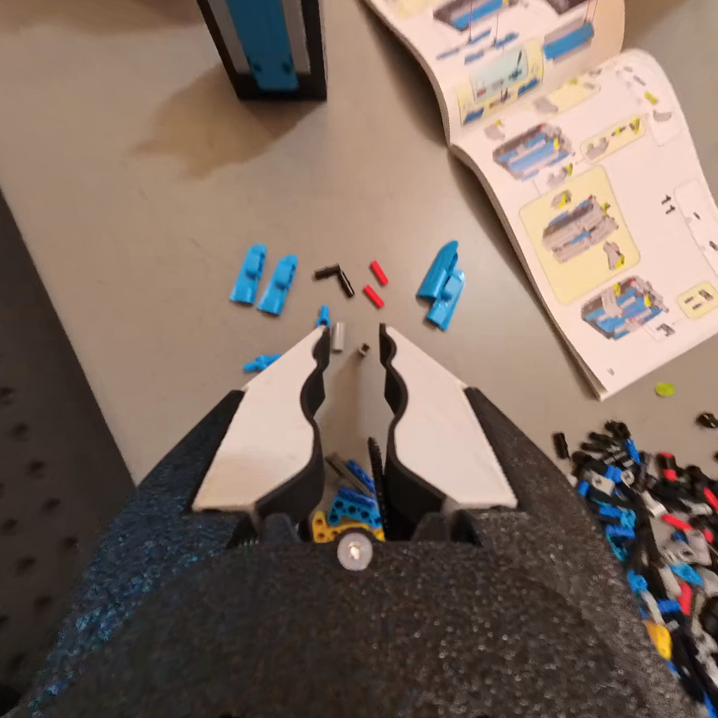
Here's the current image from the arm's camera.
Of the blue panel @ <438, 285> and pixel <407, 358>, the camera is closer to pixel <407, 358>.
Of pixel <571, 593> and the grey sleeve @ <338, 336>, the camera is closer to pixel <571, 593>.
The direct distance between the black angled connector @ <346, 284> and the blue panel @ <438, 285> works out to 5.5 centimetres.
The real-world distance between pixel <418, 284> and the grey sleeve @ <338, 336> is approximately 6.0 centimetres.
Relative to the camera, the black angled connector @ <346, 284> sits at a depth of 18.2 centimetres.
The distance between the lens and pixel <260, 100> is 19.1 centimetres.
